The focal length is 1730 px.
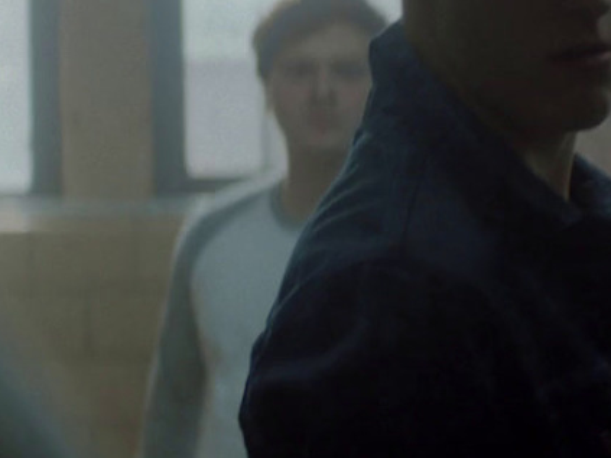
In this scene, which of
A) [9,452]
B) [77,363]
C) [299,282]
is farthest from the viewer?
[77,363]

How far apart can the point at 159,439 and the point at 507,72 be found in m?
1.46

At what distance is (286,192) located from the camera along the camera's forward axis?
7.46ft

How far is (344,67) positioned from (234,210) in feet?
0.84

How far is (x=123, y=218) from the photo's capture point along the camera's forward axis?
3.68m

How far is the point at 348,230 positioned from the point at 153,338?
2757 mm

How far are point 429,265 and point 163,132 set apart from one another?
10.1 feet

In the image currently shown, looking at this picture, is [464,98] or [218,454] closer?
[464,98]

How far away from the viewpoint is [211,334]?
2.22m

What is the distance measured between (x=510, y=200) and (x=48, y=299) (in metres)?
2.81

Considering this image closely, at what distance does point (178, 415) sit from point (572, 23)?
146 cm

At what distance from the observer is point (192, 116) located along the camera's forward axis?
397 centimetres

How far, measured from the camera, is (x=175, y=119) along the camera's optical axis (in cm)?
394

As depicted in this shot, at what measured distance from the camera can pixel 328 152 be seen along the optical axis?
2.21m

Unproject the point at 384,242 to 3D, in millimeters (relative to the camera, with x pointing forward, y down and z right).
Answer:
(884, 6, 40)

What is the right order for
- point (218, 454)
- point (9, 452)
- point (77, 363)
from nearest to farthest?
1. point (9, 452)
2. point (218, 454)
3. point (77, 363)

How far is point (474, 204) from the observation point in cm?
93

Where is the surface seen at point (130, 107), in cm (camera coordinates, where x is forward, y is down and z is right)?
(385, -27, -39)

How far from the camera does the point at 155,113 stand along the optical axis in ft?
12.8

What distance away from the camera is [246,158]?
3995mm

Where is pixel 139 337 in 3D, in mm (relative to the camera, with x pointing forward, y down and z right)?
(3635, 226, -348)

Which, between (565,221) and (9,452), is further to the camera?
(565,221)
